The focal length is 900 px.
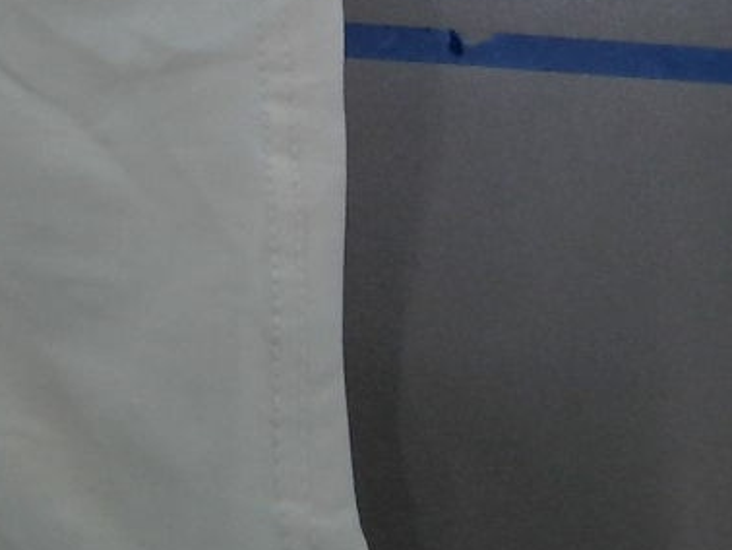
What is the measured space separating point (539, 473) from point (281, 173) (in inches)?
3.71

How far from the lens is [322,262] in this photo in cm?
22.0

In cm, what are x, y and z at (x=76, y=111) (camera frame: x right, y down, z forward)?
(-7.4, -4.2, 22.2)

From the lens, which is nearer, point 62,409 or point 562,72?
point 62,409

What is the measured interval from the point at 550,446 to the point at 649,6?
0.119 m

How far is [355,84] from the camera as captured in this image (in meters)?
0.233

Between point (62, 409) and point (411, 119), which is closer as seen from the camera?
point (62, 409)

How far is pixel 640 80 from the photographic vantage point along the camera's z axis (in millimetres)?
239

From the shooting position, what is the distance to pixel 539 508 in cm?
21.8

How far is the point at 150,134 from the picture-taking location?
221 mm

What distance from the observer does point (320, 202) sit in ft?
0.718

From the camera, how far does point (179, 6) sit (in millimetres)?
225

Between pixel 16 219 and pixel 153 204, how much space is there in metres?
0.035

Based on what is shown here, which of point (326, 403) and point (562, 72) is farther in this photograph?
point (562, 72)

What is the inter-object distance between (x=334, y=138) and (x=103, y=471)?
0.097m

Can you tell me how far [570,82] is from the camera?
0.238m

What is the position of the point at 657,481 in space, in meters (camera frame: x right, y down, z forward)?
(0.068, 0.048, 0.221)

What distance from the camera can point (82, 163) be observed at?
220mm

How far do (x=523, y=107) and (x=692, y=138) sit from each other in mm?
44

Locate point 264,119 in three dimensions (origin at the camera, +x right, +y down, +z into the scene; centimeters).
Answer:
(-2.5, -3.9, 22.1)
